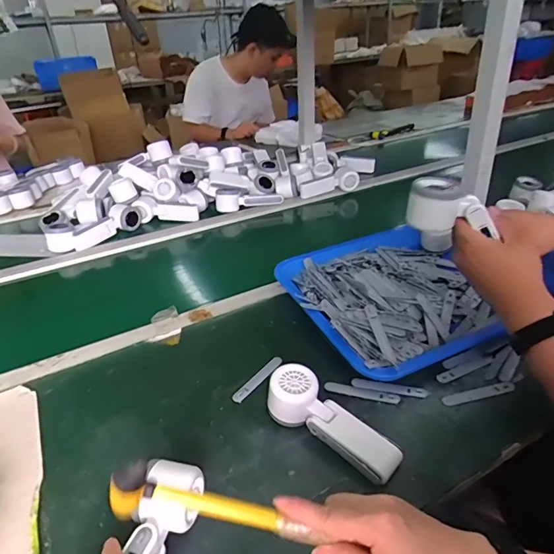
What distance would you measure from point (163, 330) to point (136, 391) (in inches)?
5.05

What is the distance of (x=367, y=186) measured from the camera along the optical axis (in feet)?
4.215

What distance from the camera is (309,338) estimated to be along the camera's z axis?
660mm

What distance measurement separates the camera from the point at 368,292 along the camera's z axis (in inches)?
26.32

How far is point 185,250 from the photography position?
1.188m

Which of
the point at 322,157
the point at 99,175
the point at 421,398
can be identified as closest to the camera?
the point at 421,398

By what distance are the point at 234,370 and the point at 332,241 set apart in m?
0.694

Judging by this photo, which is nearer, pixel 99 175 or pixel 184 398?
pixel 184 398

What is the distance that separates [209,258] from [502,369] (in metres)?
0.801

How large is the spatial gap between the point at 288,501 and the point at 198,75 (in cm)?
193.0

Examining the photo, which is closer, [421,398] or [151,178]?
[421,398]

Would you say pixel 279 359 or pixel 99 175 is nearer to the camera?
pixel 279 359

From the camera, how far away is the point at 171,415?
0.539 meters

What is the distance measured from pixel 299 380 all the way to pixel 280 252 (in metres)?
0.708

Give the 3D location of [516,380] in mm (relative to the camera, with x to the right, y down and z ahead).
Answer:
(313, 136, 563)

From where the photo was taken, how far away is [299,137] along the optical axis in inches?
59.98

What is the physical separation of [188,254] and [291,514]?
92.8 cm

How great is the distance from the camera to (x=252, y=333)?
0.682 metres

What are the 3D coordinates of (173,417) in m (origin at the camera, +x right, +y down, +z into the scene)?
(-0.129, 0.176, 0.537)

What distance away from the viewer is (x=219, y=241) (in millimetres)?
1137

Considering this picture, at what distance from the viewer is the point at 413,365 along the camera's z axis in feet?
1.805

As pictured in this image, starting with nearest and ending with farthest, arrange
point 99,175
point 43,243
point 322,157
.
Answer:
point 43,243
point 99,175
point 322,157

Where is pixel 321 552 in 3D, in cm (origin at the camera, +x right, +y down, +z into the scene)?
(3.4, 21.2, 33.1)
